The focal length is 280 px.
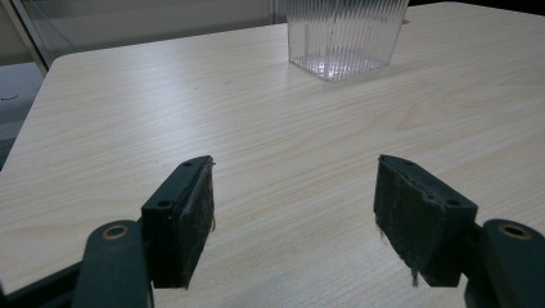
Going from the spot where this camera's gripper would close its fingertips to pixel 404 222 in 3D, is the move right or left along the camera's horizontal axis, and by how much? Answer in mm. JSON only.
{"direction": "right", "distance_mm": 30}

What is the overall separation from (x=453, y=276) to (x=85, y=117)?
0.281m

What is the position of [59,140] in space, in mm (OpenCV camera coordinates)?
(-167, -11, 218)

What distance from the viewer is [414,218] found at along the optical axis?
78 mm

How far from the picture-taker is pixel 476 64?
13.27 inches

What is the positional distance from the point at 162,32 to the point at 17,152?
1.591 meters

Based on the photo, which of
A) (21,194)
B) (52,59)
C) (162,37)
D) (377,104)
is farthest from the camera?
(162,37)

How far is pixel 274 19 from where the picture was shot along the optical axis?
1.727 meters

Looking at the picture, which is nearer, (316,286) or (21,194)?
(316,286)

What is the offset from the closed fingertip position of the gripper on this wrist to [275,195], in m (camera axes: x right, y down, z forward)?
(-0.008, 0.018, 0.057)

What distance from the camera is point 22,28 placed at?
119.3cm

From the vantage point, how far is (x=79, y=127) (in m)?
0.231

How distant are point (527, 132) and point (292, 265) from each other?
226 mm

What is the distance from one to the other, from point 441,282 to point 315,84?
0.248 meters

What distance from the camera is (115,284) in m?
0.050

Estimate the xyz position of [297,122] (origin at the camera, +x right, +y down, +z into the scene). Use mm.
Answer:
(21, -27, 236)

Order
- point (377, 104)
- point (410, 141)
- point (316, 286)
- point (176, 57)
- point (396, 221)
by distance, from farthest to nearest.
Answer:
point (176, 57), point (377, 104), point (410, 141), point (316, 286), point (396, 221)

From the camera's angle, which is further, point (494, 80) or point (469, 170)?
point (494, 80)

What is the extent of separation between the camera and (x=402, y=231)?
84mm

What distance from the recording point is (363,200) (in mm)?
167

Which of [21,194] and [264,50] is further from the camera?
[264,50]

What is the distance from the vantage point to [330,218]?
157 millimetres

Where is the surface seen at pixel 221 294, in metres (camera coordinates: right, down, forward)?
(-0.023, 0.063, 0.124)

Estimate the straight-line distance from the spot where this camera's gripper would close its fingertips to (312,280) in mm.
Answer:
54

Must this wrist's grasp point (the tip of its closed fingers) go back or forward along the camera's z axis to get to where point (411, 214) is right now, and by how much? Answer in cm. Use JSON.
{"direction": "back", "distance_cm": 3.5}

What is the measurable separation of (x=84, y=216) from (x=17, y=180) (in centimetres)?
6.8

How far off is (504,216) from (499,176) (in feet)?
0.125
